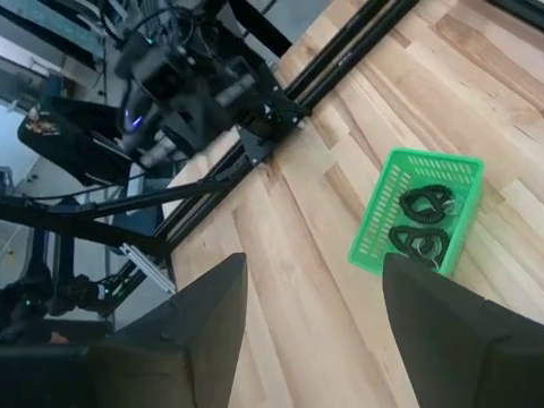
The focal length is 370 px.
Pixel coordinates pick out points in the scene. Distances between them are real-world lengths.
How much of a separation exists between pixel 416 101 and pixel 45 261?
831 millimetres

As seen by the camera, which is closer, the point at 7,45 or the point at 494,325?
the point at 494,325

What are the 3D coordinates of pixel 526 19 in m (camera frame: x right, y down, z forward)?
(0.314, -0.227, 0.437)

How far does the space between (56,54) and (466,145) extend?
5.771 meters

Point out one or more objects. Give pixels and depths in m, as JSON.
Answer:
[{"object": "basket", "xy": [379, 227], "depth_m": 0.461}]

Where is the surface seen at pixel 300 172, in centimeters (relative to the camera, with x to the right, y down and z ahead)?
(5.0, -5.3, 62.8)

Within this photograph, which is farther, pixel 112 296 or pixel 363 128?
pixel 112 296

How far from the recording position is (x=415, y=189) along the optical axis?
0.452 metres

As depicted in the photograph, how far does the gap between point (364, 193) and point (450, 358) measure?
0.470 m

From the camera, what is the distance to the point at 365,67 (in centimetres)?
60.0

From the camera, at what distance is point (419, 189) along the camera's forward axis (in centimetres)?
45.1

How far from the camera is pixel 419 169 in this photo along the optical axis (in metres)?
0.453

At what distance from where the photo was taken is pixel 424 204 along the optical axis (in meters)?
0.451

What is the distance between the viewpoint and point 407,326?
3.46 inches

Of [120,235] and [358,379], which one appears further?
[120,235]

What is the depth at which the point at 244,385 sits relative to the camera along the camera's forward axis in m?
0.569

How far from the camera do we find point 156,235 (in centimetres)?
82.7

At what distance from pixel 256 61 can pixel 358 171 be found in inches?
16.31
